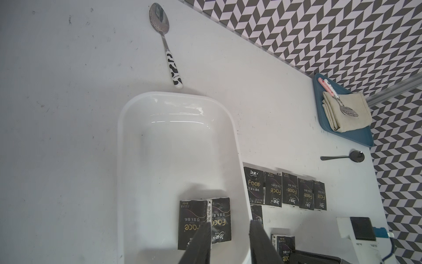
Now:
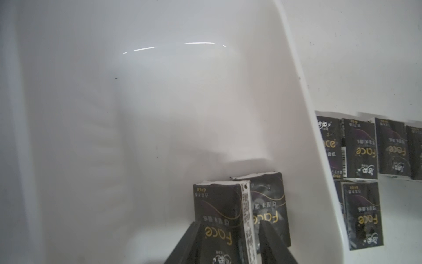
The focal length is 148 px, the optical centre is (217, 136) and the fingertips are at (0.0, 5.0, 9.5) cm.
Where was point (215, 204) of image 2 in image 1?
[193, 210]
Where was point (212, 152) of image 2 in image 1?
[192, 183]
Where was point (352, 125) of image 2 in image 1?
[269, 176]
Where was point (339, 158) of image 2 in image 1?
[261, 193]
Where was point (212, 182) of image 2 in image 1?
[191, 200]
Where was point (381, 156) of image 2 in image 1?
[283, 193]
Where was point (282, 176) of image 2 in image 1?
[229, 199]
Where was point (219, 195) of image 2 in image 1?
[195, 206]
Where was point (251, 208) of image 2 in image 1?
[211, 215]
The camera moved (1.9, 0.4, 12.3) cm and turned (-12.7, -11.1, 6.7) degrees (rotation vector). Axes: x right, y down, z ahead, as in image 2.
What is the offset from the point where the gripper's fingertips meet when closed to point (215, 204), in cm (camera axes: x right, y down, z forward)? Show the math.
Match in image 1: (193, 210)
Lens distortion: small, but non-square pixels can throw off triangulation
Estimated depth ≈ 11.5 cm
Right of the camera ≈ -0.2 cm
Down from the camera ≈ 4.9 cm
Offset = (right, down, depth) − fingertips = (-0.2, 4.9, 11.5) − (0.0, 5.0, 9.5) = (-0.2, -0.1, 2.0) cm
Would the fingertips close on that exact spot? no
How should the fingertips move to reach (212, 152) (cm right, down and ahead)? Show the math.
Match in image 1: (192, 183)
Lens distortion: small
Without the rotation = (192, 183) rotated by (12.7, 11.1, -6.7) degrees = (225, 149)
Shift in x = 225 − 212 = 13 px
Pixels from centre = 225 − 217 = 8 px
Depth = (focal length × move right − pixels from centre × move ahead) / shift = (148 × 1.9 − 8 × 12.3) / 13 = (281.2 − 98.4) / 13 = 182.8 / 13 = 14.1 cm
Right of the camera = (x − centre x) × depth / focal length = (212 − 217) × 14.1 / 148 = -0.5 cm
Down from the camera = (y − centre y) × depth / focal length = (152 − 136) × 14.1 / 148 = 1.5 cm
Offset = (right, down, depth) − fingertips = (-0.5, 1.5, 14.1) − (0.0, 5.0, 9.5) = (-0.5, -3.5, 4.6) cm
Would the fingertips close on that exact spot? no
